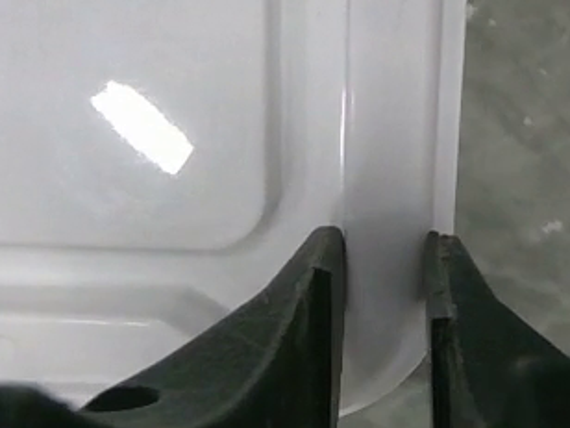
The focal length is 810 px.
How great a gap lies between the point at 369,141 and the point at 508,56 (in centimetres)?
3.2

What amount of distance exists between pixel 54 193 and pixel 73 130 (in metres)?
0.014

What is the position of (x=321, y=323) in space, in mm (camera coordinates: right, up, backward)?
(6, -18, -135)

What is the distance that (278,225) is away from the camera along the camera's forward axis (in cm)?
16.7

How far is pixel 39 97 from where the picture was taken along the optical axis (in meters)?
0.163

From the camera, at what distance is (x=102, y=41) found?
157mm

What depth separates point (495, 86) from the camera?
14.9 cm

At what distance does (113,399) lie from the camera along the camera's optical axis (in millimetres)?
81

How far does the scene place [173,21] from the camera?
0.154m

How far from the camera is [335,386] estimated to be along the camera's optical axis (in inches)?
6.15

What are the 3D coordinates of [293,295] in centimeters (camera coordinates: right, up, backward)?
(0.2, -1.1, -11.4)

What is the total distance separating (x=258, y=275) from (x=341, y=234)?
21mm

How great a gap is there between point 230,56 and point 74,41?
0.096ft

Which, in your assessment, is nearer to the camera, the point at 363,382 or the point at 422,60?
the point at 422,60

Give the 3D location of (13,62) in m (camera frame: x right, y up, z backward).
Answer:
(-0.051, 0.029, -0.161)

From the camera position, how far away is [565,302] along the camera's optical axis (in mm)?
163

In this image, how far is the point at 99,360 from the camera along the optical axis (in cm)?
18.2

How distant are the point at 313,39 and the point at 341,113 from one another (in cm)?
1.5

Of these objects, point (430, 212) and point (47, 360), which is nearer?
point (430, 212)

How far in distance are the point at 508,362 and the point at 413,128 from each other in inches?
3.05
